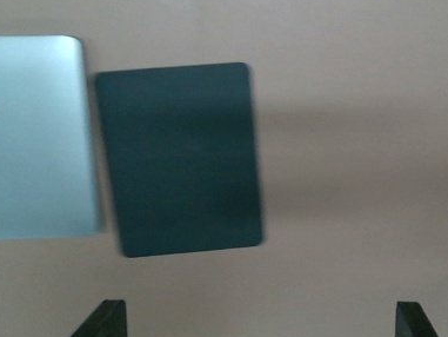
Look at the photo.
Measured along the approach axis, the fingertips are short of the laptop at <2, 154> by 298 millimeters.
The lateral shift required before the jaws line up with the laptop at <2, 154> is 283 millimeters to the left.
